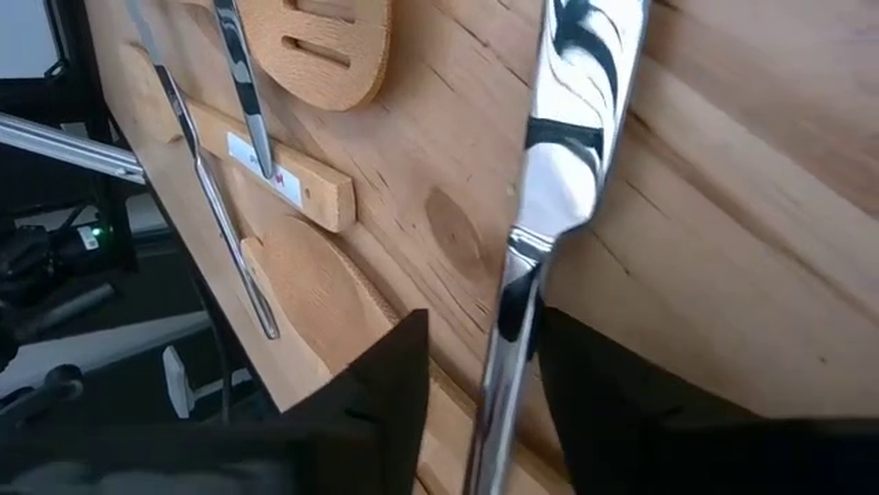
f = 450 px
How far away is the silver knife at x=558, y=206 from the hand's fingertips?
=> Approx. 4.3cm.
